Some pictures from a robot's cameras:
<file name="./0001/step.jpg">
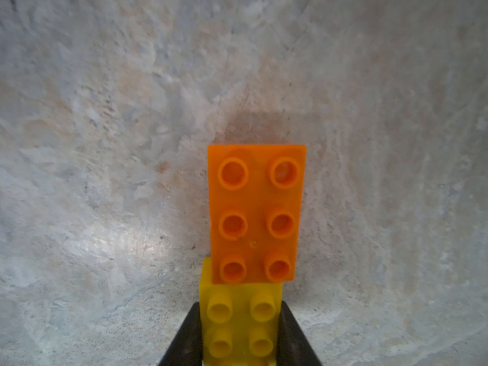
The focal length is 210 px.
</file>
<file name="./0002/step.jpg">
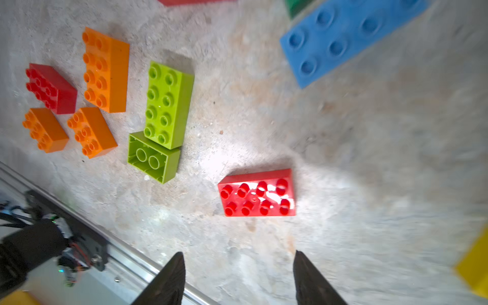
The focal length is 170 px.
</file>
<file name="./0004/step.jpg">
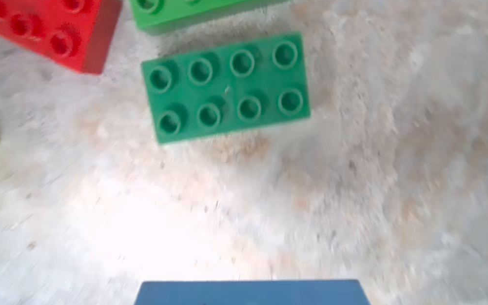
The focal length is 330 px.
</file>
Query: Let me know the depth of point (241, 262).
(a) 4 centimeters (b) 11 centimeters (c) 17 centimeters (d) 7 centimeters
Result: (c) 17 centimeters
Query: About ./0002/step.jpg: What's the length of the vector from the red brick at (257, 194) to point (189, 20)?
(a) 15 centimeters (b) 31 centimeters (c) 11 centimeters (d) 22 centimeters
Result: (a) 15 centimeters
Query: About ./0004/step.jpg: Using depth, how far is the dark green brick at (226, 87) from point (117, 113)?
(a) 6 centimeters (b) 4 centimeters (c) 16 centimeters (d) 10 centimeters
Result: (a) 6 centimeters
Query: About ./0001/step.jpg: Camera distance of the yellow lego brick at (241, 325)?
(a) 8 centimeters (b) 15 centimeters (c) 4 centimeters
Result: (a) 8 centimeters
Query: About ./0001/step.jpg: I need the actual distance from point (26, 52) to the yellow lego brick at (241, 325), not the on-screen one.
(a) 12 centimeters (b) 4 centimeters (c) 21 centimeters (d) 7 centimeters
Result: (a) 12 centimeters
